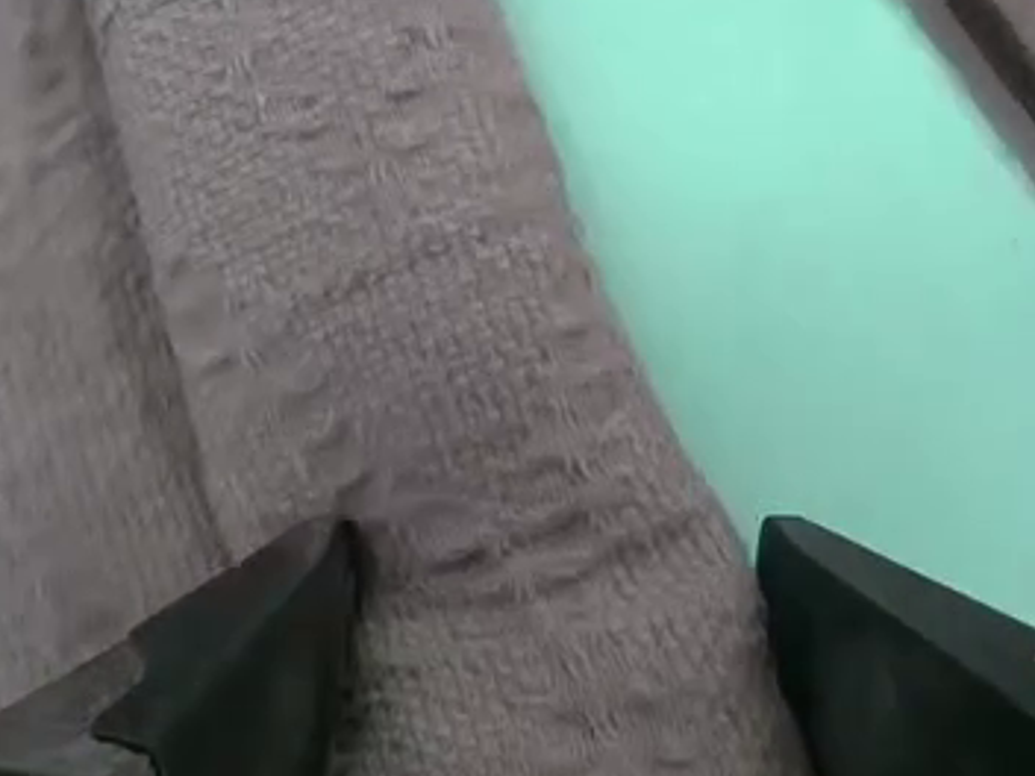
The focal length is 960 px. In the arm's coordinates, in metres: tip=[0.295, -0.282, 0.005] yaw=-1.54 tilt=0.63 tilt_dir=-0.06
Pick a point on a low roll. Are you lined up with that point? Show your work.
Low roll: pixel (427, 363)
Spot straight below the gripper: (549, 565)
Offset right in the image ≈ -0.014 m
Offset up in the image ≈ 0.021 m
Image right, in the arm's axes = (cos(yaw), sin(yaw)) = (cos(-1.54), sin(-1.54)) = (0.031, -1.000)
Image up, in the arm's axes = (-sin(yaw), cos(yaw)) = (1.000, 0.031)
Move = offset right × image right + offset up × image up = -0.014 × (0.031, -1.000) + 0.021 × (1.000, 0.031) = (0.021, 0.015) m
Goal = tip + move = (0.295, -0.282) + (0.021, 0.015) = (0.316, -0.267) m
Length of the move = √(0.021² + 0.015²) = 0.026 m
Lined up (within 0.02 m)? 0.026 ≥ 0.02, so no
